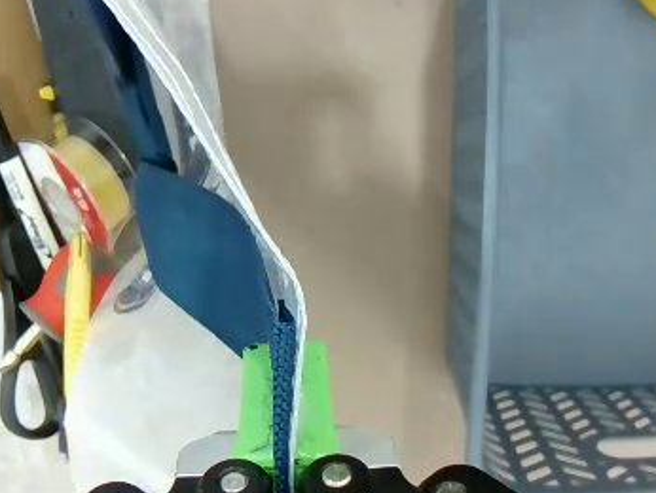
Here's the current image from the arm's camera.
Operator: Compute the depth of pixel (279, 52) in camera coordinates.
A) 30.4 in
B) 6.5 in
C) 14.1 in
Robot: C)
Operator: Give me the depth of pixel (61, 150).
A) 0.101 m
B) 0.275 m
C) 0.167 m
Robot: B)
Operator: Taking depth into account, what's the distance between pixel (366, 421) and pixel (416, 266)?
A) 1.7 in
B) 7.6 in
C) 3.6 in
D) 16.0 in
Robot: C)
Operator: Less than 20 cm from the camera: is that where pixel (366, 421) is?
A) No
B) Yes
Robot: A)
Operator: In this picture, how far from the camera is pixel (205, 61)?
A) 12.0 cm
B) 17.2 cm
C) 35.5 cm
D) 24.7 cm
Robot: C)
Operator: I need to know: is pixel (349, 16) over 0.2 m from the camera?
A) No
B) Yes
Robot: B)
